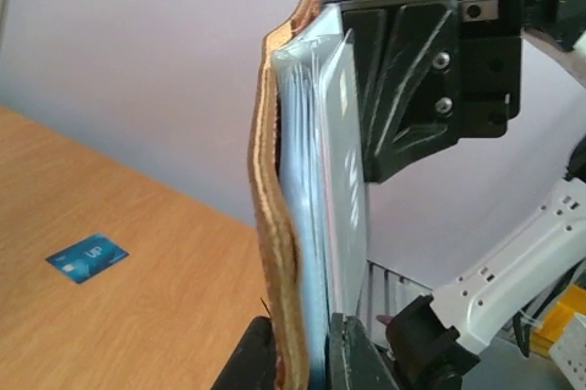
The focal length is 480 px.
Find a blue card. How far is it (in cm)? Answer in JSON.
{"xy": [88, 256], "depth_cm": 57.4}
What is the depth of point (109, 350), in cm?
47.6
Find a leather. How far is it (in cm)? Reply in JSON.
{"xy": [272, 191], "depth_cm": 8.0}
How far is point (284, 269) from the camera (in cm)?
7.6
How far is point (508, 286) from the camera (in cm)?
45.3
